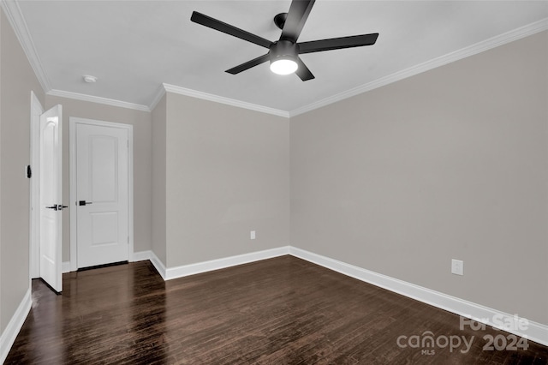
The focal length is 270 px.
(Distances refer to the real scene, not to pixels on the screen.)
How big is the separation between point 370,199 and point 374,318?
143cm

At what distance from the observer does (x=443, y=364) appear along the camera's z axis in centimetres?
193

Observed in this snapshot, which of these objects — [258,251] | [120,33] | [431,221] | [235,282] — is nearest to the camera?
[120,33]

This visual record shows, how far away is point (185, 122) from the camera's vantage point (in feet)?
12.0

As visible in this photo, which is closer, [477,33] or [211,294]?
[477,33]

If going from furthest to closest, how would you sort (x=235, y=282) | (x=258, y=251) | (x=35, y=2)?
1. (x=258, y=251)
2. (x=235, y=282)
3. (x=35, y=2)

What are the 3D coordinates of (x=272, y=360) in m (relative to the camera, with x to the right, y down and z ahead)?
(-0.01, 1.28, 1.95)

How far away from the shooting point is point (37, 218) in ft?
11.0

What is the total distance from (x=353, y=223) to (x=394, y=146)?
1.13 metres

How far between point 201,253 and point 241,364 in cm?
209

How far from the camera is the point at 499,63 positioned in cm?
239

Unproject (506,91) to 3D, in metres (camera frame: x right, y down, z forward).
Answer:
(2.02, -0.79, 2.35)

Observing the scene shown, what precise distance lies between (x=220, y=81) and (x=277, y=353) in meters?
2.96

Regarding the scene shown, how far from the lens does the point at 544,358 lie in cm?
198

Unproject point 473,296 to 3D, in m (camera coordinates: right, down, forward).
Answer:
(1.88, 1.07, 2.54)

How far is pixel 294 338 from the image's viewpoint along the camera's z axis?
2219 mm

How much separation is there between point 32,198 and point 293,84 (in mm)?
3275

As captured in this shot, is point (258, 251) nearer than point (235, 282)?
No

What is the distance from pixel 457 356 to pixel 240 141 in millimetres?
3503

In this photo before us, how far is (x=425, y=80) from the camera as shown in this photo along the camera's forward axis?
2902mm

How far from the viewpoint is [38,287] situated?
3197 mm

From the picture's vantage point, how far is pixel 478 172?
99.2 inches

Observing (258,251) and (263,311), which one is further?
(258,251)
